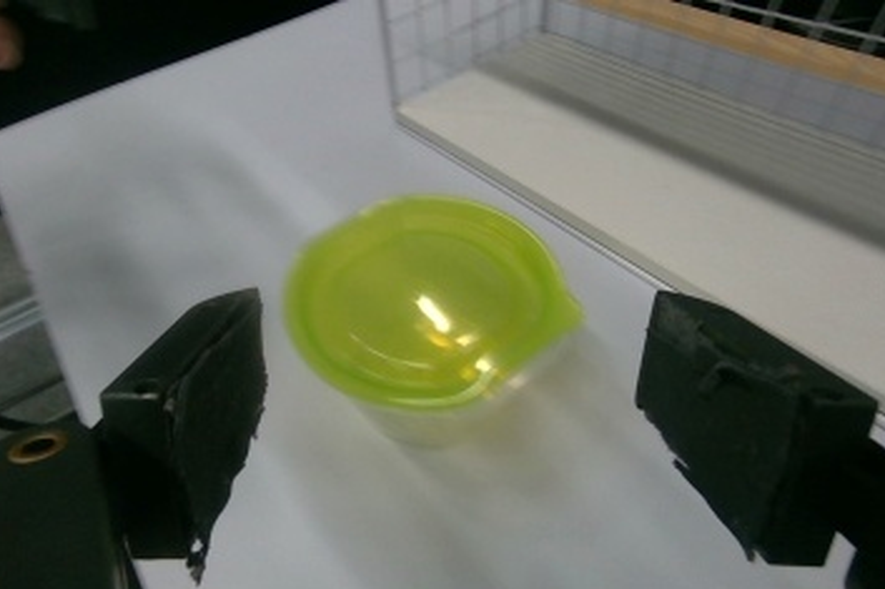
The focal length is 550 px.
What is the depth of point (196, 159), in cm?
39.7
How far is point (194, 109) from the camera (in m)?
0.446
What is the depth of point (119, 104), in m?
0.466
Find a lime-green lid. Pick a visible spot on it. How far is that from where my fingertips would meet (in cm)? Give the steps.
Where the fingertips would meet: pixel (440, 332), depth ≈ 11.2 cm
Lime-green lid: pixel (429, 302), depth ≈ 20.9 cm
Forward = object depth - fingertip depth = 20.9 - 11.2 = 9.7 cm
Right of the fingertips ≈ 0.3 cm
Down from the fingertips ≈ -0.6 cm
Straight-line distance = √(forward² + right² + down²) = √(9.7² + 0.3² + (-0.6)²) = 9.7 cm
